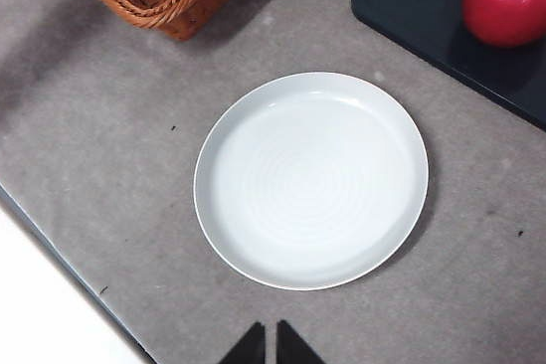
In reality, the white plate is 7.3 inches wide.
